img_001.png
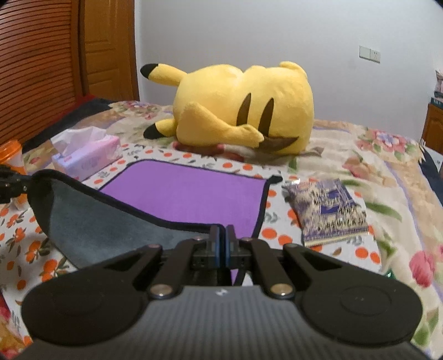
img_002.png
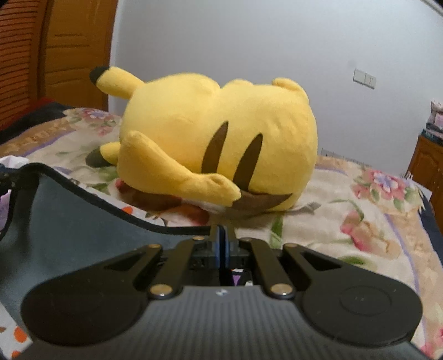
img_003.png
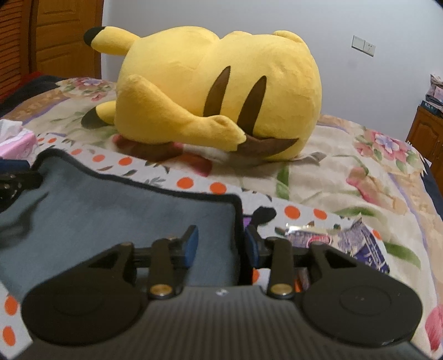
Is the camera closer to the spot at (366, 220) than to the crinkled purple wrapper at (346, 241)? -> No.
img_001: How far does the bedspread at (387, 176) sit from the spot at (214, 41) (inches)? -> 58.9
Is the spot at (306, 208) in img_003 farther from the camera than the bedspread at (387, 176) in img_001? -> No.
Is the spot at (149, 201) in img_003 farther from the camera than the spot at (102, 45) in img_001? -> No.
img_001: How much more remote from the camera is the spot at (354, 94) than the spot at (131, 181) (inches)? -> 31.0
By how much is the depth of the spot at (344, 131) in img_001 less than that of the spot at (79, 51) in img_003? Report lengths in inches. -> 15.8
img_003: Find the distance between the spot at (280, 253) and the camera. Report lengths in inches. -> 3.2
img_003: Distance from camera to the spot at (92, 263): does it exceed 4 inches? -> No.
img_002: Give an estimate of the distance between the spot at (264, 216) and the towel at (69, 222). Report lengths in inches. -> 12.2
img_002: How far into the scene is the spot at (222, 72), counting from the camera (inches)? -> 49.2
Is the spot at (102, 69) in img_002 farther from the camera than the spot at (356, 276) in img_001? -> Yes.
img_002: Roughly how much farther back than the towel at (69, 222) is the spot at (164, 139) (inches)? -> 6.4
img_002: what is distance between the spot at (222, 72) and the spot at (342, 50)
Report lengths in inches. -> 32.8
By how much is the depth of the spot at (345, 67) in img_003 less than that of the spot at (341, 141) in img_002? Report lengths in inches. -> 8.9
